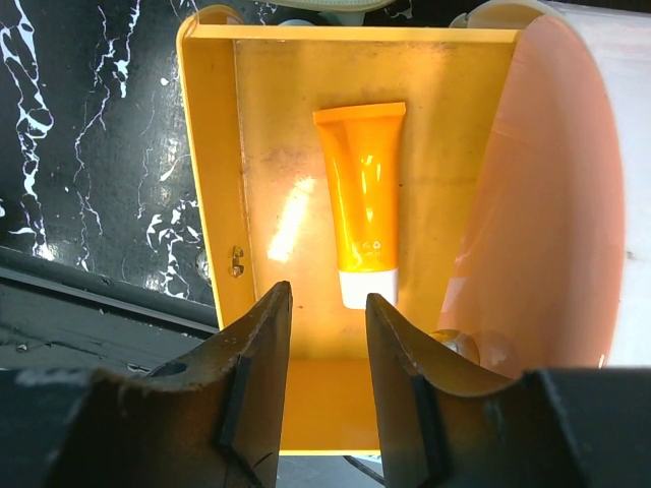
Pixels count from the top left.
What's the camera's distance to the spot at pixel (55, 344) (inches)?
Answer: 16.5
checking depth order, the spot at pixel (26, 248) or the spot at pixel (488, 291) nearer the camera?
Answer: spot at pixel (488, 291)
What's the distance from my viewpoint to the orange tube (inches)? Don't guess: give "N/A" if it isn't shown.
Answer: 8.2
